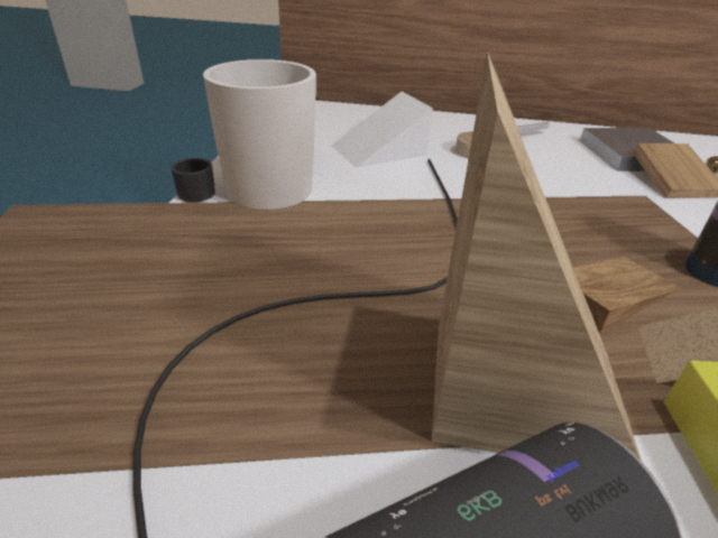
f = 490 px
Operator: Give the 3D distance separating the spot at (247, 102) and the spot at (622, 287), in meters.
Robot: roughly 0.32 m
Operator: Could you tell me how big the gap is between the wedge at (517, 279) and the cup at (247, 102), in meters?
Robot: roughly 0.20 m
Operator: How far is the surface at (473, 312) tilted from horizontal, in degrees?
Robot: roughly 90 deg
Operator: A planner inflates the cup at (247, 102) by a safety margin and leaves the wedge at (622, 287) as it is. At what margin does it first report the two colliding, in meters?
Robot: roughly 0.23 m
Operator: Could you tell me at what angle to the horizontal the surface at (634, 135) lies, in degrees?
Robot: roughly 0 deg
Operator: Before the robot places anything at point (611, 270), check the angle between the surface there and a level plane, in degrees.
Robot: roughly 11 deg
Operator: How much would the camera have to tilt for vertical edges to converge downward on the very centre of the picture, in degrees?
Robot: roughly 54 deg
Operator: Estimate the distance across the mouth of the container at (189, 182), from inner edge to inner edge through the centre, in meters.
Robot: roughly 0.03 m
